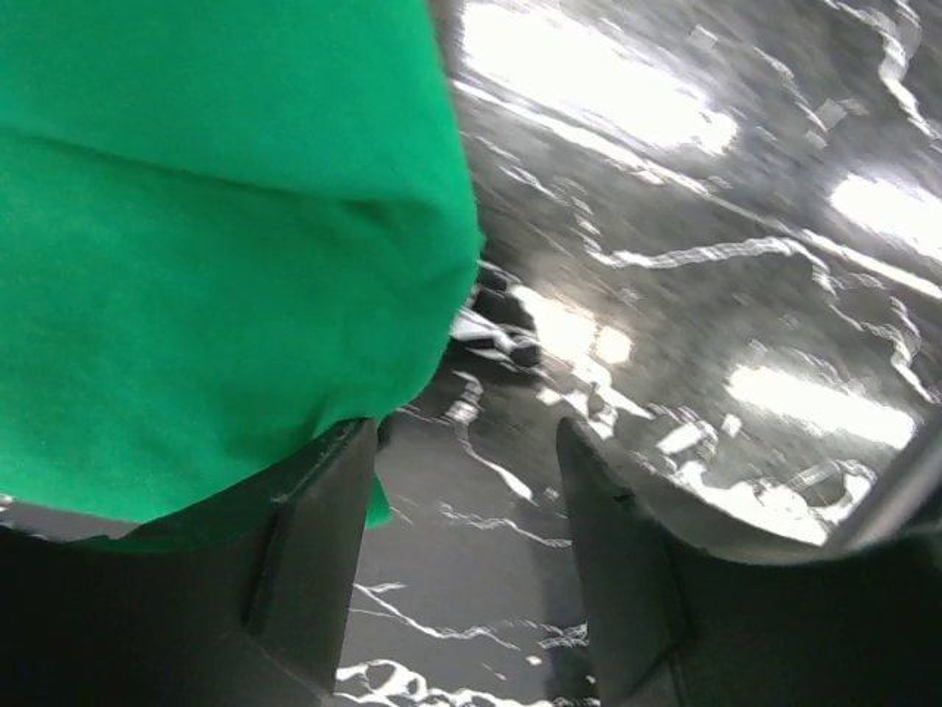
- sideways offset the shirt located at column 190, row 251 vs gripper
a) left 6.3 centimetres
b) right 6.3 centimetres
- a)
- Ignoring left-right and up-down, how far ahead of the fingers along the tool axis is the shirt located at column 190, row 251? Answer in centimeters.
- 2.1 centimetres.
